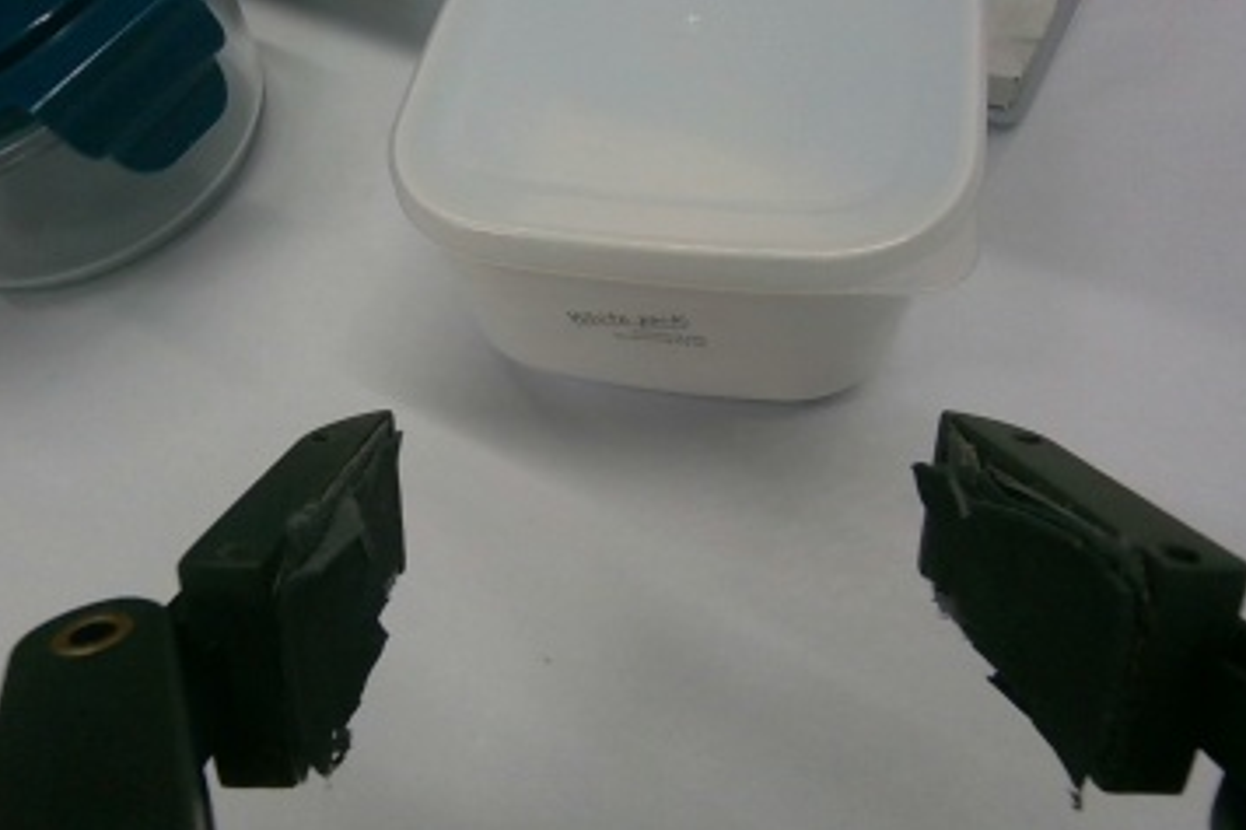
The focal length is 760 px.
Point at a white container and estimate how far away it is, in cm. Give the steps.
Position in the image: (698, 190)
Edge pixels: (400, 199), (978, 199)
Size in pixels = 978 - 400 = 578 px
Actual size ≈ 10.5 cm
Depth = focal length × actual size / size in pixels = 760 × 10.5 / 578 = 13.8 cm
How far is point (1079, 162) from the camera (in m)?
0.206
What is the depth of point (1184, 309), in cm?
18.4
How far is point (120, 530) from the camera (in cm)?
19.5
